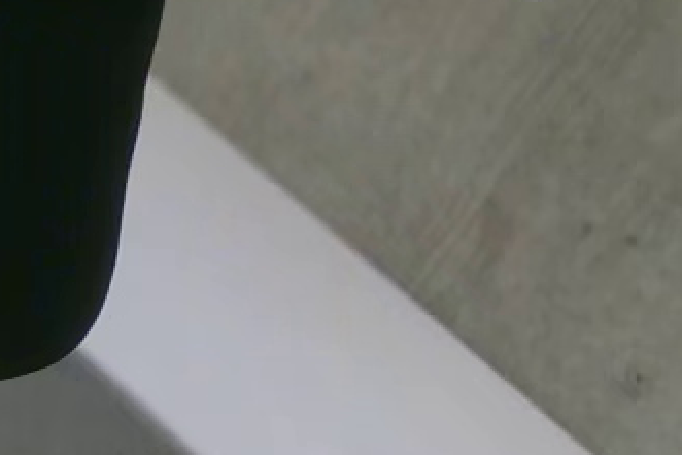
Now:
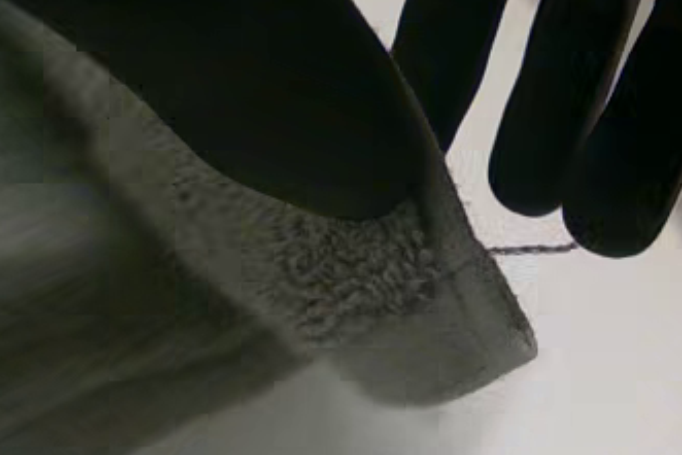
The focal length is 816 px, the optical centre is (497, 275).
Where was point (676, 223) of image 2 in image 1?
out of view
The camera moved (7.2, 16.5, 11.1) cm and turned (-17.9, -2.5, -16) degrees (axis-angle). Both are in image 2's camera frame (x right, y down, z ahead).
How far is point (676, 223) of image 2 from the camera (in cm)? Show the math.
Same point in image 1: out of view, so can't triangulate
Estimated depth ≈ 58.3 cm
